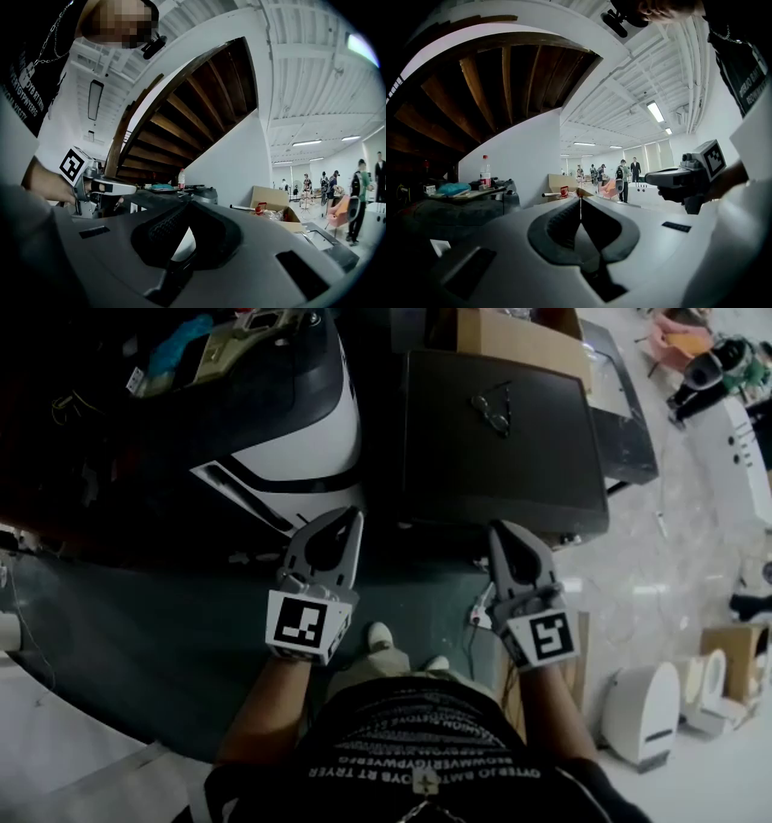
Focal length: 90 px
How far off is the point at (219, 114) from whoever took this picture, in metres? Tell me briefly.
The camera sees the point at (219, 114) at a depth of 1.39 metres.

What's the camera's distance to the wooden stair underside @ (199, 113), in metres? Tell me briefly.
Looking through the camera, the wooden stair underside @ (199, 113) is about 1.21 metres away.

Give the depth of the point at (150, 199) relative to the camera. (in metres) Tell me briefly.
The range from the camera to the point at (150, 199) is 0.53 metres.

